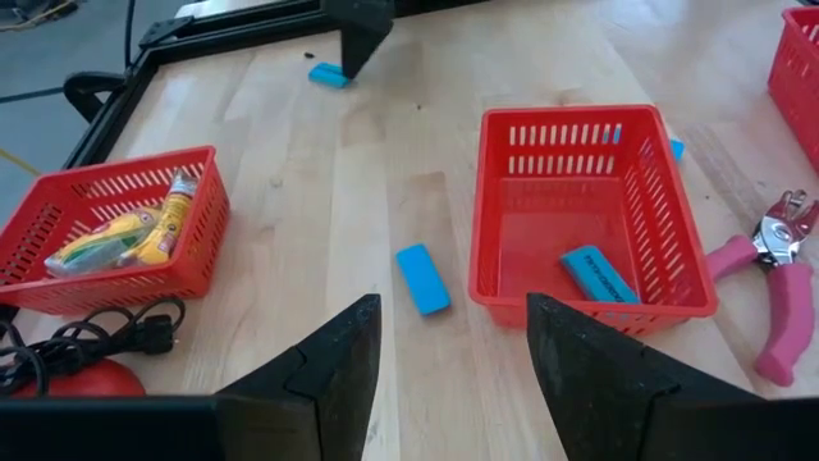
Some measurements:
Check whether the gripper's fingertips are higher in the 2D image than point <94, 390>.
Yes.

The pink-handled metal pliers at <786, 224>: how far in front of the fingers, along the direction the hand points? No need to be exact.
Around 14cm to go.

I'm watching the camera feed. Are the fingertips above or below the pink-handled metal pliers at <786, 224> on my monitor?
In the photo, the fingertips are below the pink-handled metal pliers at <786, 224>.

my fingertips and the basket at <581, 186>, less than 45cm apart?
Yes

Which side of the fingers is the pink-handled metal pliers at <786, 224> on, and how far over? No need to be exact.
Looks like 22cm to the right.

